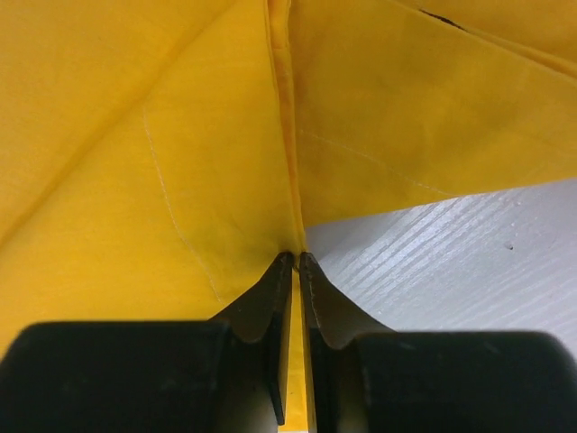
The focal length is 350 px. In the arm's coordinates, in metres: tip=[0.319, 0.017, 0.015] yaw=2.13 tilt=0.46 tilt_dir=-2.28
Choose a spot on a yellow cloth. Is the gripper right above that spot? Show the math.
Yellow cloth: at (177, 133)
Where the gripper would land: (295, 262)
Offset right in the image ≈ -0.042 m
Offset up in the image ≈ 0.055 m
Image right, in the arm's axes = (cos(yaw), sin(yaw)) = (cos(2.13), sin(2.13)) = (-0.531, 0.848)
Image up, in the arm's axes = (-sin(yaw), cos(yaw)) = (-0.848, -0.531)
Move = offset right * image right + offset up * image up = -0.042 * (-0.531, 0.848) + 0.055 * (-0.848, -0.531) = (-0.024, -0.065) m
New position = tip + move = (0.319, 0.017) + (-0.024, -0.065) = (0.295, -0.048) m
Length of the move = sqrt((-0.024)^2 + (-0.065)^2) = 0.069 m
Lined up (within 0.02 m)? 0.069 >= 0.02, so no
